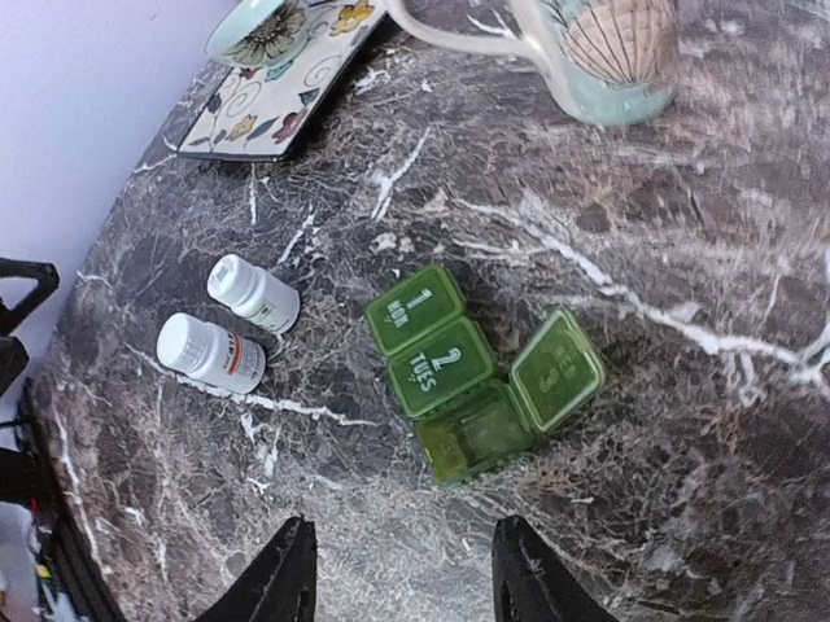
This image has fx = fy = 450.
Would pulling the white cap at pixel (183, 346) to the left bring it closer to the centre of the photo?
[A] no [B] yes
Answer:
[A] no
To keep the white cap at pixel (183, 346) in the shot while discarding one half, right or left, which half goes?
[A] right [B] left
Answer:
[A] right
